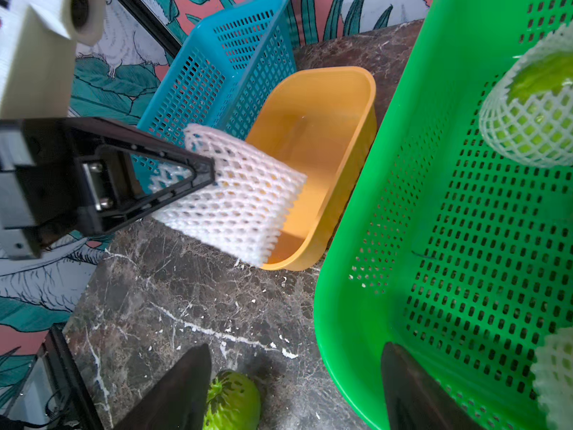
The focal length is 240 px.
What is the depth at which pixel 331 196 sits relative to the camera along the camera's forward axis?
239mm

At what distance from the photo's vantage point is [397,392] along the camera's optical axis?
79mm

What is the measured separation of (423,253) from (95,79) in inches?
28.94

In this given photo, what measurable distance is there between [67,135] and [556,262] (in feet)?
1.132

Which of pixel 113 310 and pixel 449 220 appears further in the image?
pixel 113 310

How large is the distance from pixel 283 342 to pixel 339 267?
0.150 metres

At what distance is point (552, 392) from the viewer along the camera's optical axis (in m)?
0.125

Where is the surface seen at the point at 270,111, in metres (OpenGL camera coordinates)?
(-0.022, 0.138, -0.352)

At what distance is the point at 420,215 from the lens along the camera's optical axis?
241 millimetres

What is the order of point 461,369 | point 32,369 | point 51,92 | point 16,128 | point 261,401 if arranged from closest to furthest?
point 16,128
point 51,92
point 461,369
point 261,401
point 32,369

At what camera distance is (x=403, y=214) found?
0.742 ft

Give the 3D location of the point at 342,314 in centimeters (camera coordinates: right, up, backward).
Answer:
(4.1, -6.8, -17.3)

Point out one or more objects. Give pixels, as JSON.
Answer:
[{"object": "loose foam net", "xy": [241, 201]}]

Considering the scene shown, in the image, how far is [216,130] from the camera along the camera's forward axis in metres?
0.182

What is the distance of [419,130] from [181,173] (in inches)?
7.99

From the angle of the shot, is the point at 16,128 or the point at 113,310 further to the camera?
the point at 113,310

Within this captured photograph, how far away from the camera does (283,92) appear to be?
34.9 centimetres

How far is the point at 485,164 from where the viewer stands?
0.231 meters
